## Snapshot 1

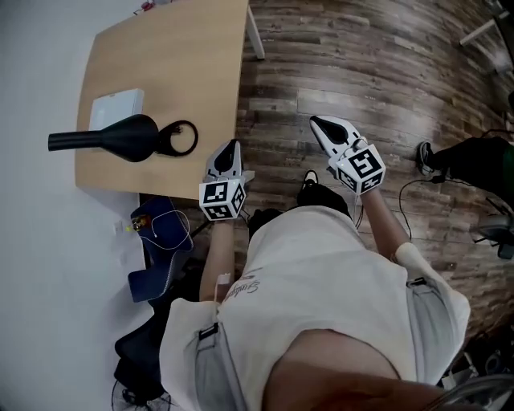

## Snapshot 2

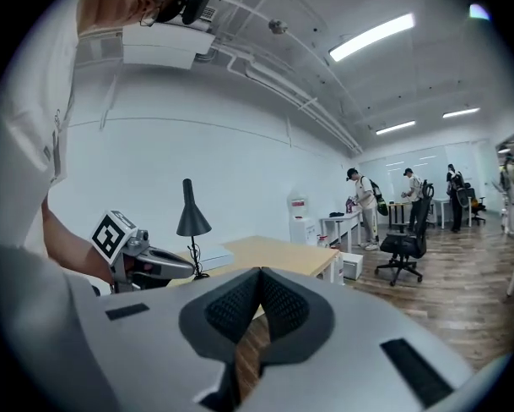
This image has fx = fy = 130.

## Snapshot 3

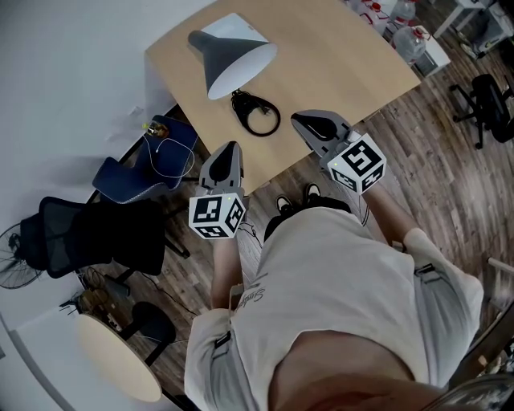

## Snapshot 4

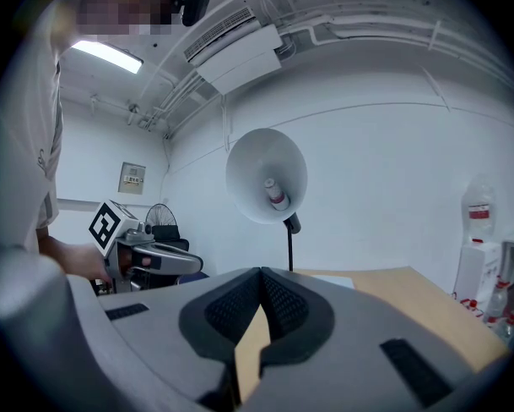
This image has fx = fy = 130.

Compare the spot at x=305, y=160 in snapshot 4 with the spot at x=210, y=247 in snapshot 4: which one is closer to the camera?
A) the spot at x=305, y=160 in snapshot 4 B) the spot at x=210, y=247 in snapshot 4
A) the spot at x=305, y=160 in snapshot 4
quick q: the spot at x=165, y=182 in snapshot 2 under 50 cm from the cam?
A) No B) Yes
A) No
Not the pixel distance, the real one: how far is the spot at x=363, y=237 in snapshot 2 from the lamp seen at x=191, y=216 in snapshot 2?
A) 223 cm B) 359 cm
B) 359 cm
